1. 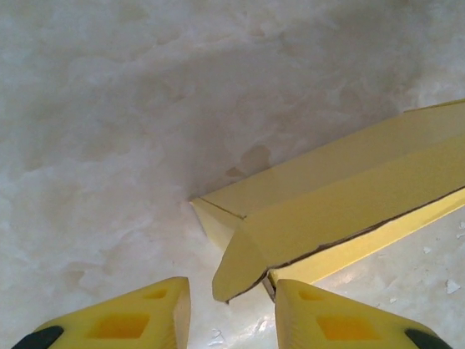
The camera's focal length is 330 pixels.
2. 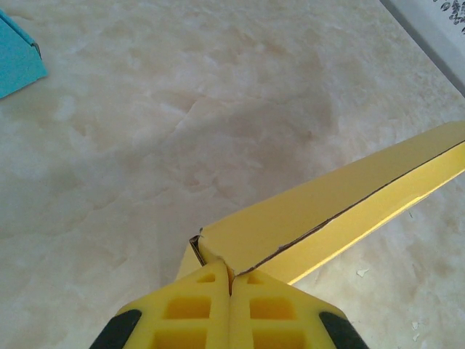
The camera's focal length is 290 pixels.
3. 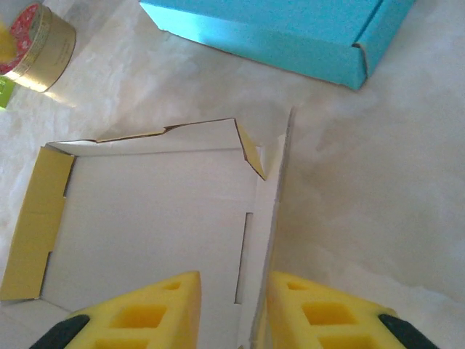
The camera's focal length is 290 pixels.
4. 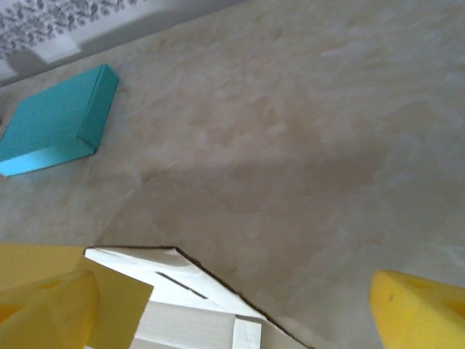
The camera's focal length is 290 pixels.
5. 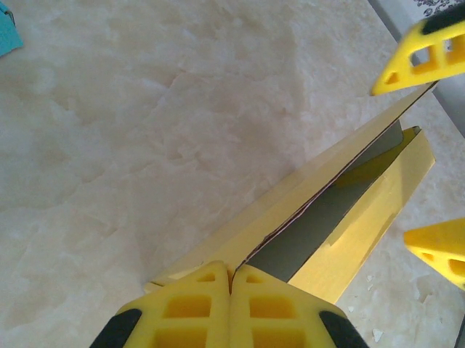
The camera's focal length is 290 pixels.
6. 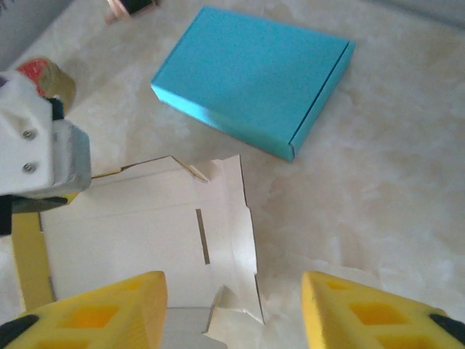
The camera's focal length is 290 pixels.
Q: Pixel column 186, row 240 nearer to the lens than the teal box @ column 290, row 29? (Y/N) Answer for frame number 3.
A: N
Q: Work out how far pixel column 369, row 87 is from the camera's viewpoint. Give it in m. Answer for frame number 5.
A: The range from the camera to pixel column 369, row 87 is 0.454 m.
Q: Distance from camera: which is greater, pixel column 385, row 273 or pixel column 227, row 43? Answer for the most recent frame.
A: Of pixel column 385, row 273 and pixel column 227, row 43, the more distant from the viewpoint is pixel column 227, row 43.
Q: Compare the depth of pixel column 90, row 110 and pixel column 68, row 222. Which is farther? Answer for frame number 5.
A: From the camera's viewpoint, the farther of pixel column 90, row 110 and pixel column 68, row 222 is pixel column 90, row 110.
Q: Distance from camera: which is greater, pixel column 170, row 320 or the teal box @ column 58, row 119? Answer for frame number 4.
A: Of pixel column 170, row 320 and the teal box @ column 58, row 119, the one farther from the camera is the teal box @ column 58, row 119.
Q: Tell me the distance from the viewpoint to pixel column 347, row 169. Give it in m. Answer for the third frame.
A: The distance between the lens and pixel column 347, row 169 is 0.146 m.
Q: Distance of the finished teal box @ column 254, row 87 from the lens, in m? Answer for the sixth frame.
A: The finished teal box @ column 254, row 87 sits 0.303 m from the camera.
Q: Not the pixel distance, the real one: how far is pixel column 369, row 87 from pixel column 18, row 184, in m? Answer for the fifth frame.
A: The actual distance between pixel column 369, row 87 and pixel column 18, row 184 is close to 0.477 m.
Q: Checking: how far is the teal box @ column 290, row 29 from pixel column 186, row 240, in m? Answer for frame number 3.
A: The segment joining the teal box @ column 290, row 29 and pixel column 186, row 240 has a length of 0.138 m.
